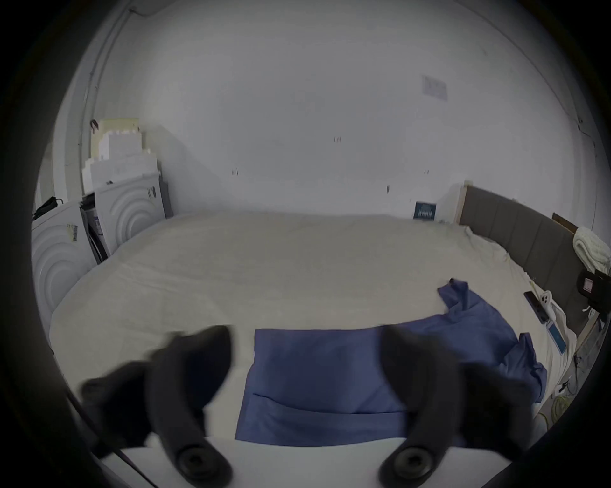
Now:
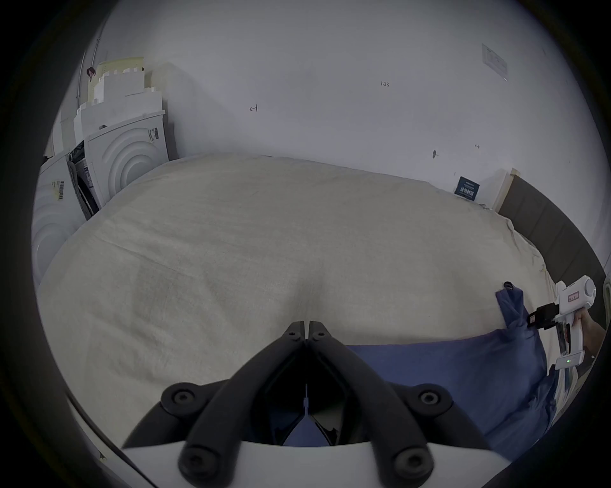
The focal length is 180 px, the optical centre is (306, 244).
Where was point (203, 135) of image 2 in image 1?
[194, 194]
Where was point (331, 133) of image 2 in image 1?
[299, 187]
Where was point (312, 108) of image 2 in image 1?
[282, 168]
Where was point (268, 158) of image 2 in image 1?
[250, 214]
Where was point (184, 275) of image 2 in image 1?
[198, 299]
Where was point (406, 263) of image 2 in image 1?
[351, 279]
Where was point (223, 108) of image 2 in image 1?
[209, 171]
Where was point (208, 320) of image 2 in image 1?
[217, 322]
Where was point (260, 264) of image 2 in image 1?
[248, 289]
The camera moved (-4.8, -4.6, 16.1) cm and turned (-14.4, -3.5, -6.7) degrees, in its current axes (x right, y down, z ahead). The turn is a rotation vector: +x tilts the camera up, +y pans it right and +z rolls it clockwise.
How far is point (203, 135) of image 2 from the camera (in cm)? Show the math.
In image 1: (194, 194)
Lens distortion: too large to triangulate
Depth by eye ~ 86.9 cm
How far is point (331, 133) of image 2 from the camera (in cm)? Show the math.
In image 1: (299, 187)
Lens distortion: too large to triangulate
Depth by eye ~ 78.5 cm
